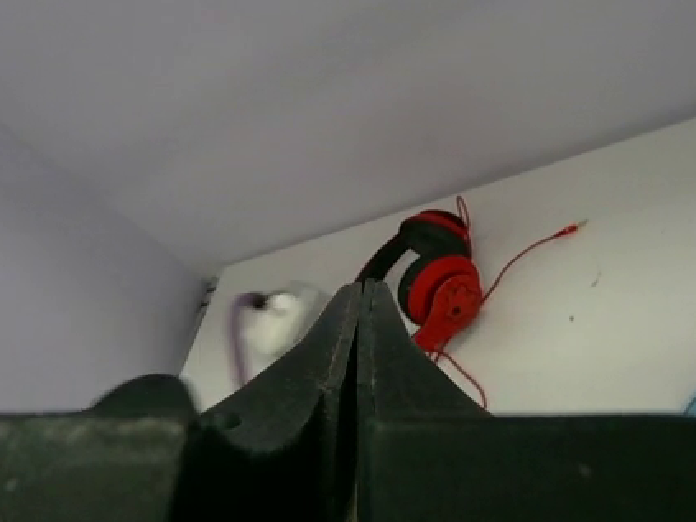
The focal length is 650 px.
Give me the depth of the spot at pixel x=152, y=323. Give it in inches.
About 42.2 in.

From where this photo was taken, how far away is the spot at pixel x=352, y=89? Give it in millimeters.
About 752 mm.

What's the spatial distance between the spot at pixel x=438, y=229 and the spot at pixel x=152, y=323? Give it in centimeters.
About 56.3 cm.

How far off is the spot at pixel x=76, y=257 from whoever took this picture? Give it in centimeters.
About 99.9 cm.

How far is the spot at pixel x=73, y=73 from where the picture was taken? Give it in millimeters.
About 834 mm.

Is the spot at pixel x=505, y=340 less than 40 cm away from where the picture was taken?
No.

